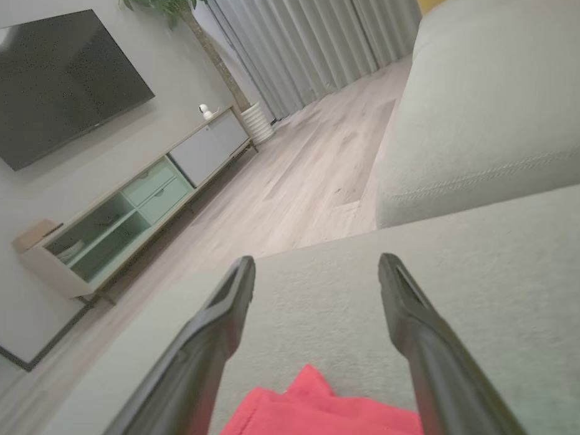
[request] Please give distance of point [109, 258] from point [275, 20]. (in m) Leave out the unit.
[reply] 2.9
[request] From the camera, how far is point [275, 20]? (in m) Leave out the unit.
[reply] 3.4
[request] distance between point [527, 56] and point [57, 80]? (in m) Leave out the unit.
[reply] 2.5
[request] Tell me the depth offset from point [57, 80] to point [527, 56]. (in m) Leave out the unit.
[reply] -1.5
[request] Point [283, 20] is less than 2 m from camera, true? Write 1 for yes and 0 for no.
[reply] 0
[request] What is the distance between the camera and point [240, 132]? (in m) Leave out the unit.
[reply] 3.0
